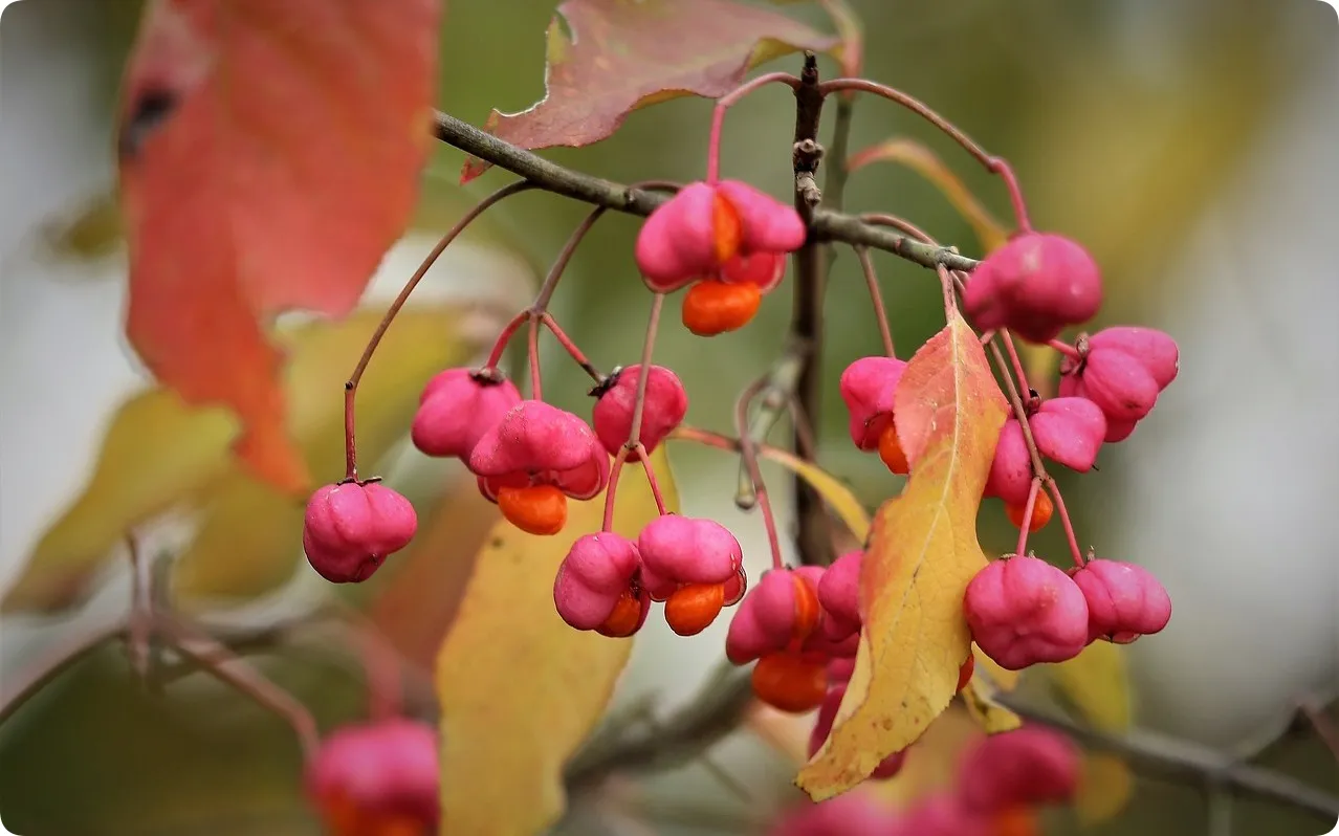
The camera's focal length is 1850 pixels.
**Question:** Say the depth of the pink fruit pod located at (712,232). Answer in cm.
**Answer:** It's about 15.4cm away.

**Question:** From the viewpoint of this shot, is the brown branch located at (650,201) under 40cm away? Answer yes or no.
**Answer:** Yes.

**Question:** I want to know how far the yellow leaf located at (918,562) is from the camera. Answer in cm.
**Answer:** The yellow leaf located at (918,562) sits about 15.2cm away.

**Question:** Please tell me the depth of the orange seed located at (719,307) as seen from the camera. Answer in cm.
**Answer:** I'd estimate 16.1cm.

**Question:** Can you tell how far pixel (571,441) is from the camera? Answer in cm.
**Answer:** It's 16.3cm away.

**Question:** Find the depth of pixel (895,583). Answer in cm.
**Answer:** I'd estimate 15.1cm.

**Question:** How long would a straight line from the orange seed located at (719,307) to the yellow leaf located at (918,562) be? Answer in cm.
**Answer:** About 2.8cm.

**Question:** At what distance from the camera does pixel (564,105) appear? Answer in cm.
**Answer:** Around 17.1cm.

